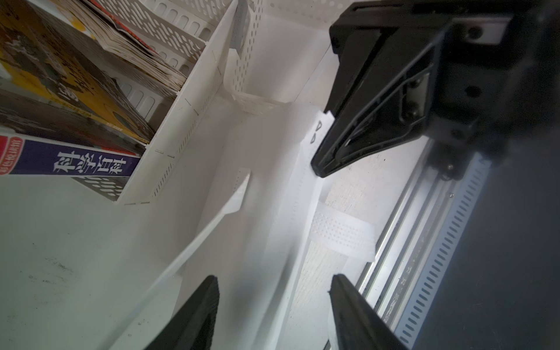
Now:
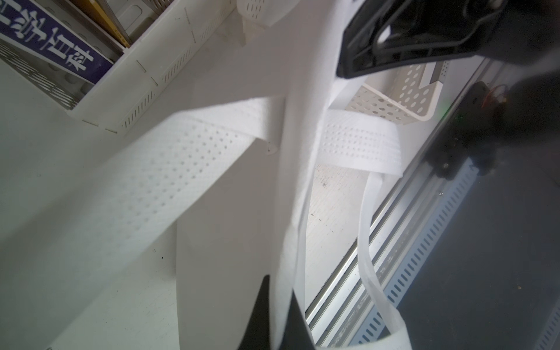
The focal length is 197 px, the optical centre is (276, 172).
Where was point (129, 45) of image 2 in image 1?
[149, 142]
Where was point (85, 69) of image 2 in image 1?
[121, 170]
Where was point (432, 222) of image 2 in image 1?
[448, 225]
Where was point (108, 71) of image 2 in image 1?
[138, 164]
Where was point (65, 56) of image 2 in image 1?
[108, 169]
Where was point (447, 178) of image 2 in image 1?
[455, 178]
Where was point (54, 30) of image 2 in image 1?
[100, 157]
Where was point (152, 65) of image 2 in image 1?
[167, 147]
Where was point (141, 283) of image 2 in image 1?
hidden
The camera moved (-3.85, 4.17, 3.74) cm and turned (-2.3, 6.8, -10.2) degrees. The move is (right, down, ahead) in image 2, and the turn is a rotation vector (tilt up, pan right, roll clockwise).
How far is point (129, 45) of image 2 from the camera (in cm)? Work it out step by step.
Match in image 1: (149, 142)
Lens distortion: small, but non-square pixels can throw off triangulation
Estimated depth: about 20.6 cm
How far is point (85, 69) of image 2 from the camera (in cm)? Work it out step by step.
Match in image 1: (121, 170)
Lens distortion: small, but non-square pixels can throw off triangulation
Estimated depth: about 18.2 cm
